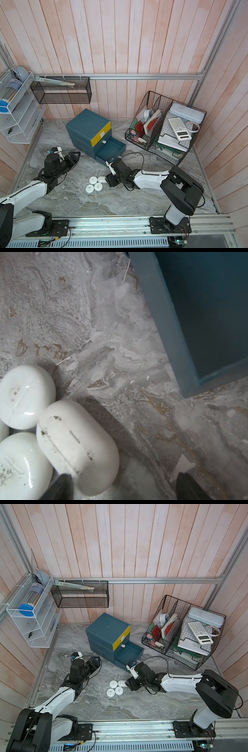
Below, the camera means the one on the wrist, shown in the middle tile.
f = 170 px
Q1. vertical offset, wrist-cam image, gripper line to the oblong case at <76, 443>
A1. 1.0 centimeters up

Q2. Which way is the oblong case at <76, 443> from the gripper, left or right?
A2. left

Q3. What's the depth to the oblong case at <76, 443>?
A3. 10.6 centimeters

